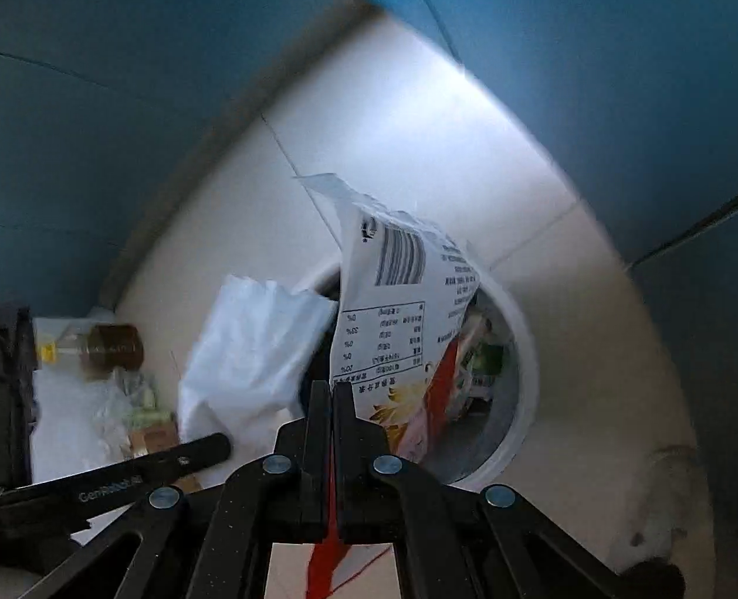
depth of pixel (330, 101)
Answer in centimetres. 61.9
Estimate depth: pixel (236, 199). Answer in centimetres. 73.0
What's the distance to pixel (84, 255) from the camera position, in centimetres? 74.4
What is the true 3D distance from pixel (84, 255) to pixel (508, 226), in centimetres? 100.4
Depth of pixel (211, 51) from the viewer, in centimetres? 50.8
